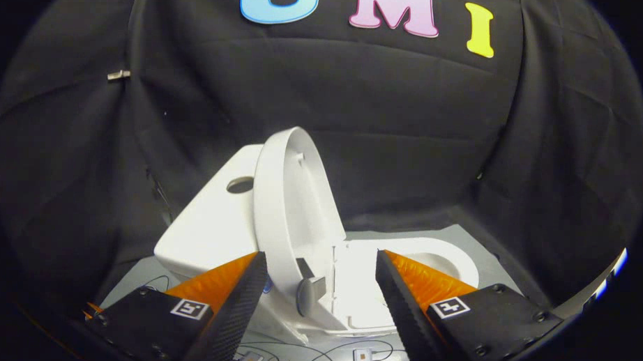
(1) what is distance of the spot at pixel [229, 47] to the camera
[meters]
Solution: about 0.659 m
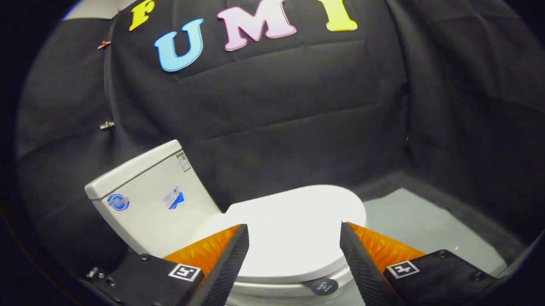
(2) what is distance of the spot at pixel [161, 40] to the camera
[meters]
Solution: about 0.793 m
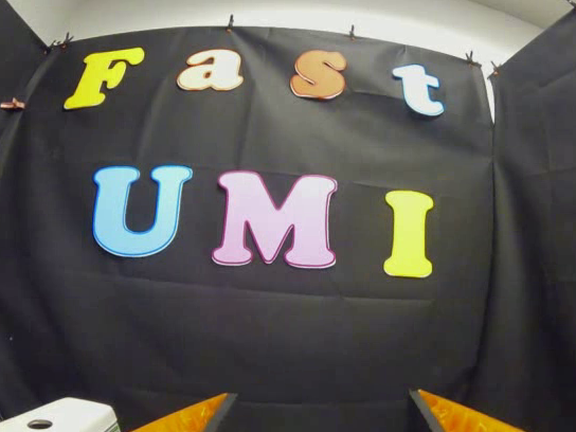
(3) what is distance of the spot at pixel [88, 105] to the camera
[meters]
Solution: about 1.109 m
